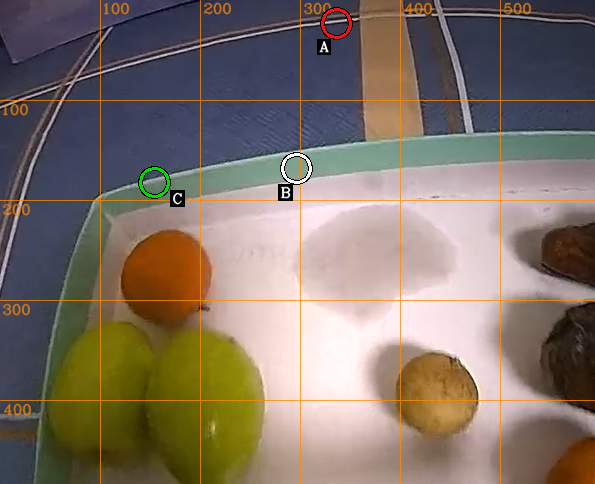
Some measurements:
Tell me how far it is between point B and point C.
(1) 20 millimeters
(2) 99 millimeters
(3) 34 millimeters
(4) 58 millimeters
(4)
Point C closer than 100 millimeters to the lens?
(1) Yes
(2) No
(2)
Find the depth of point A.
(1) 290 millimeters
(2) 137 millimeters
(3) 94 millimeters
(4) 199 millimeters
(1)
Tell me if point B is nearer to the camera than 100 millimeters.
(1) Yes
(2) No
(2)
